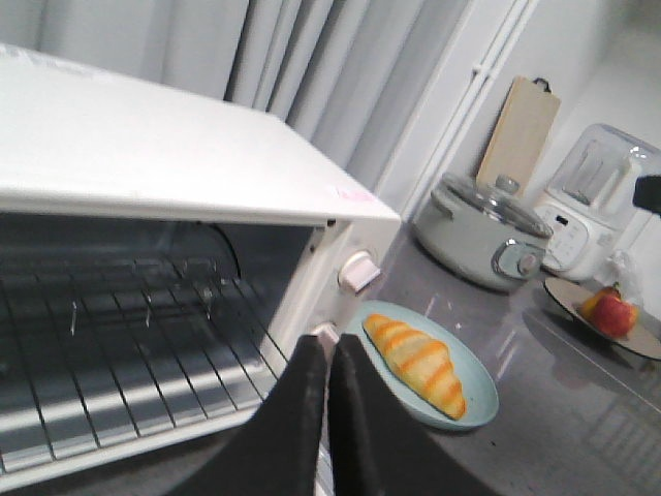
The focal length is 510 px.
Q: For my lab report, what is the width of the striped golden bread at (416, 357)?
[A] 4.2 cm [B] 2.9 cm [C] 6.2 cm
A: [C] 6.2 cm
Q: Depth estimate for the striped golden bread at (416, 357), please.
[A] 95.9 cm [B] 57.2 cm [C] 160.8 cm [D] 269.6 cm
A: [B] 57.2 cm
Q: What's the distance from my viewpoint to the plate at (480, 393)?
[A] 61.8 cm [B] 131.2 cm [C] 29.1 cm
A: [A] 61.8 cm
Q: how long is the striped golden bread at (416, 357) actually, not in the image
[A] 23.8 cm [B] 39.9 cm [C] 14.2 cm
A: [C] 14.2 cm
